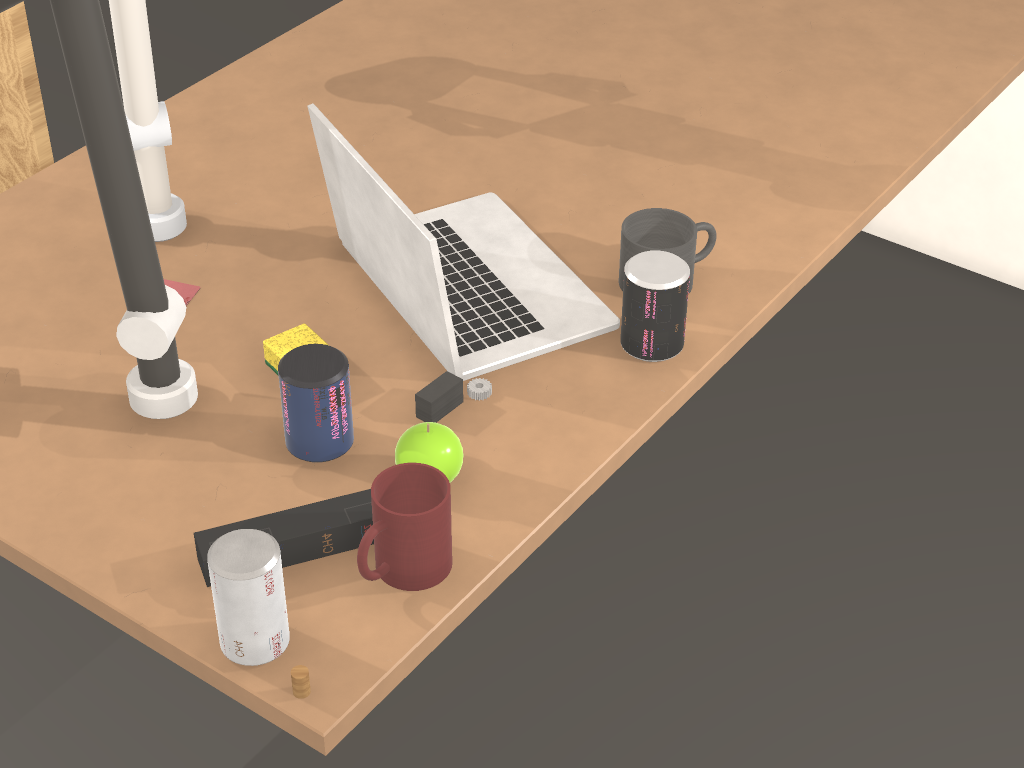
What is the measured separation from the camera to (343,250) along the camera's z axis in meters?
2.16

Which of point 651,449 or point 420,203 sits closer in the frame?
point 420,203

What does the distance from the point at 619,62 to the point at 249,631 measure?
1250 millimetres

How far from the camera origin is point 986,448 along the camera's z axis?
285.0cm

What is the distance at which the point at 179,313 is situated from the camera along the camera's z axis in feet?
6.12

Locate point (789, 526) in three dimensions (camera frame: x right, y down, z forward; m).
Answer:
(0.435, 0.223, 2.702)

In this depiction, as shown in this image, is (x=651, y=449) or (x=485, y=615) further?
(x=651, y=449)

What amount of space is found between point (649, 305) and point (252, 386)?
457 mm

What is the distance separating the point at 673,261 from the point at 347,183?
39.3cm

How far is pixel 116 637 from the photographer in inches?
98.99

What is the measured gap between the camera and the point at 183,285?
2100mm

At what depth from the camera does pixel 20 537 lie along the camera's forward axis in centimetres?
175.8

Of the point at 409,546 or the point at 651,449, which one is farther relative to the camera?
the point at 651,449

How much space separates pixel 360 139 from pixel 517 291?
42.9 cm

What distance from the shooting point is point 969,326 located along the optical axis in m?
3.11

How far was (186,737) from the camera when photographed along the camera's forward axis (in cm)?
237.1

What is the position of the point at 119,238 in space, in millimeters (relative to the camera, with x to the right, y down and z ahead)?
(-403, -149, 1771)
